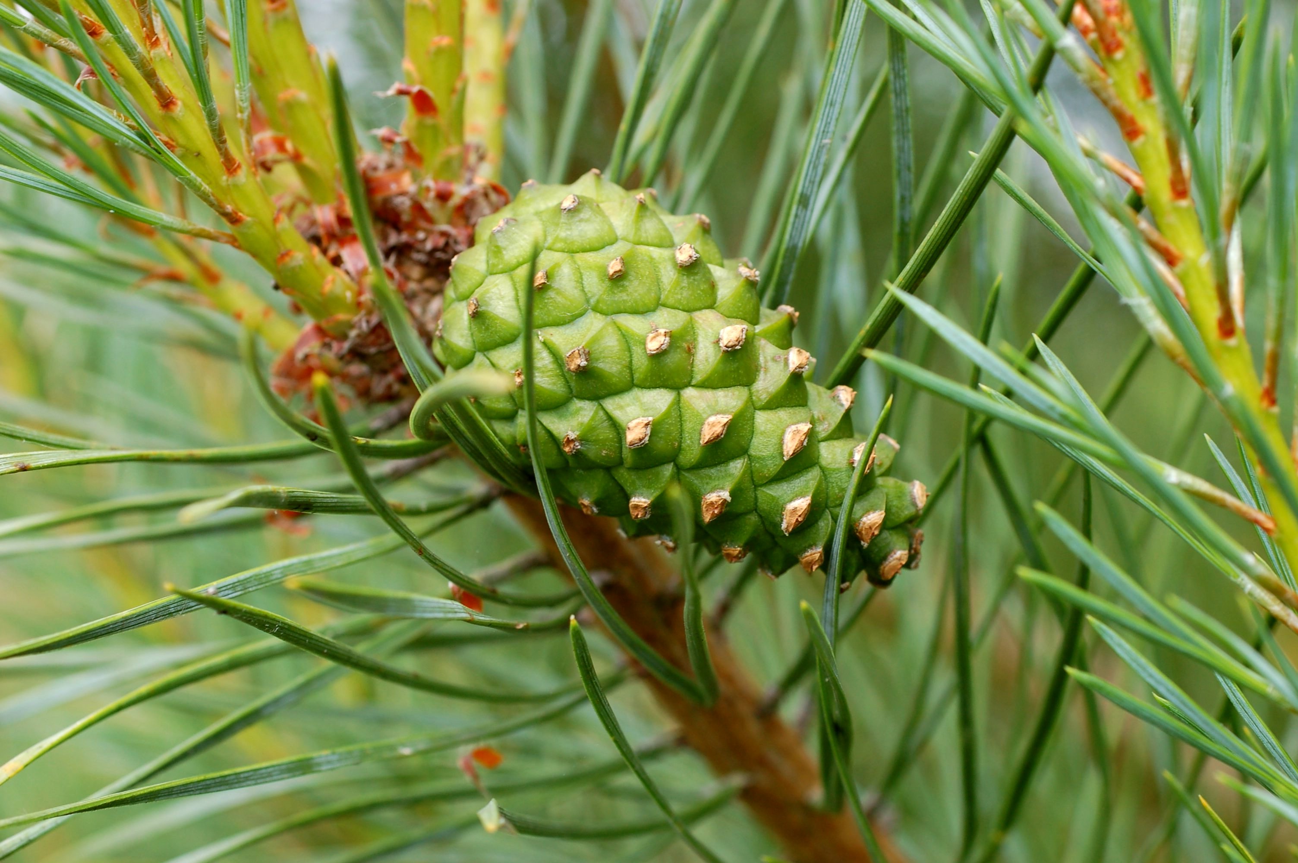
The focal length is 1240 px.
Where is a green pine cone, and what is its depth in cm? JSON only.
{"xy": [667, 382], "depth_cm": 10.0}
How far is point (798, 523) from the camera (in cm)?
9.9
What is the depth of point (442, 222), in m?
0.12
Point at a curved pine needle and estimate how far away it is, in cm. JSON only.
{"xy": [356, 656], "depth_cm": 10.1}
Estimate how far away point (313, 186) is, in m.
0.12
